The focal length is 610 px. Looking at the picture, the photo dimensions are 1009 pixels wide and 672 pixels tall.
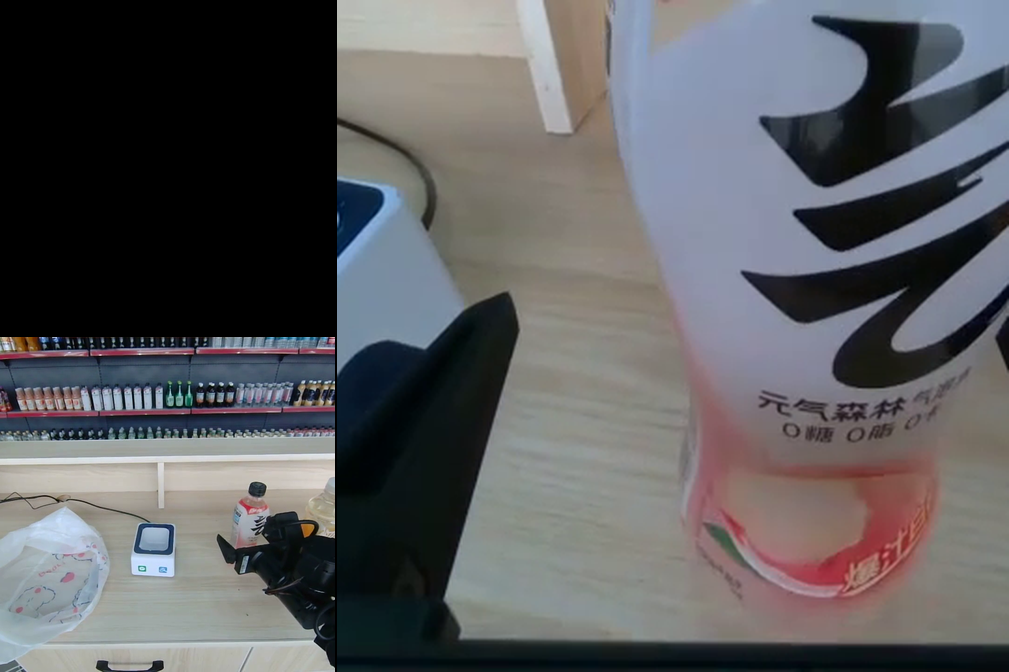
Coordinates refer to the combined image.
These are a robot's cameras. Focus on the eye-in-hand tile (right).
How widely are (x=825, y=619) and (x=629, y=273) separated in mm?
151

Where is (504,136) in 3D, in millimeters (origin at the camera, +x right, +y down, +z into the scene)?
(-91, -108, 339)

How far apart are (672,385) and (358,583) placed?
146 mm

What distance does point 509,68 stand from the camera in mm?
395

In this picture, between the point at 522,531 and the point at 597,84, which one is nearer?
the point at 522,531

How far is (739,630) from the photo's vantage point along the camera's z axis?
15.9 centimetres

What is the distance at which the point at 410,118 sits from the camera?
14.42 inches

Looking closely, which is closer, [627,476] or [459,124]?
[627,476]

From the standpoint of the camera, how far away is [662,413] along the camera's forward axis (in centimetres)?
20.5

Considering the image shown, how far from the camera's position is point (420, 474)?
0.08 meters

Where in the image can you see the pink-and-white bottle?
(868, 281)

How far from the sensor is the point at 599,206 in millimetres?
287

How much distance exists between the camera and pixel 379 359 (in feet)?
0.67

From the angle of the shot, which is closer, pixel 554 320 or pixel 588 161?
pixel 554 320

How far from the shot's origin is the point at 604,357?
0.22 metres

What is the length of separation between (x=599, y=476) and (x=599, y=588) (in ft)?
0.11

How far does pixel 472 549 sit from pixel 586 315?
9.4cm

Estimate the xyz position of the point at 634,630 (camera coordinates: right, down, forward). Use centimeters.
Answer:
(-1.0, 7.7, 16.2)
